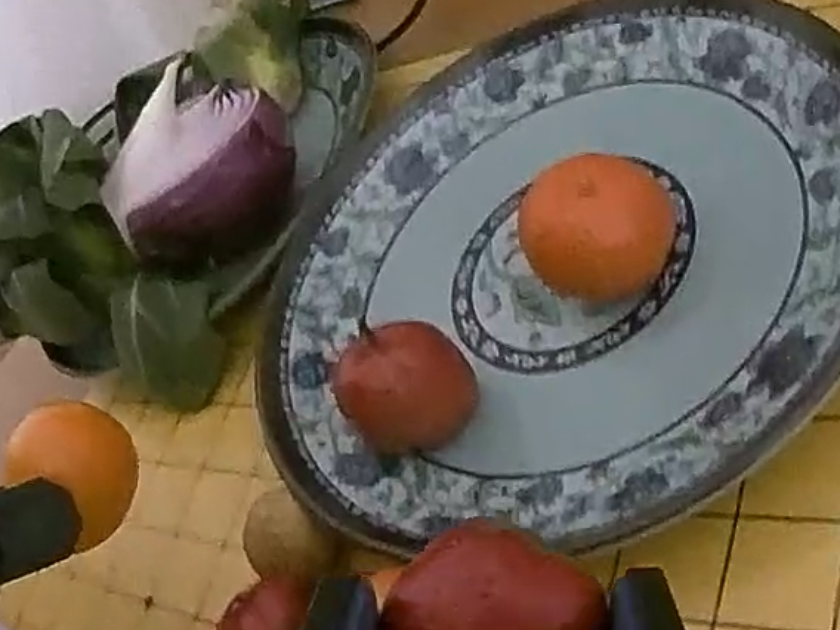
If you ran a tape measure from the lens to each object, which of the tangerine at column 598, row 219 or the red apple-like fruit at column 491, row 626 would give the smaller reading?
The red apple-like fruit
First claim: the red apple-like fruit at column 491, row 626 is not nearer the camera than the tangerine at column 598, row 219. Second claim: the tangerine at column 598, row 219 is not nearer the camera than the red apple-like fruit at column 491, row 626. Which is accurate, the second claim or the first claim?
The second claim
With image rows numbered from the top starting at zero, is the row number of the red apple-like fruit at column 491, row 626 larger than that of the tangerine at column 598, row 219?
Yes
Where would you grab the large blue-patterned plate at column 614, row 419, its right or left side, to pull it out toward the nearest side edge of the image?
Right
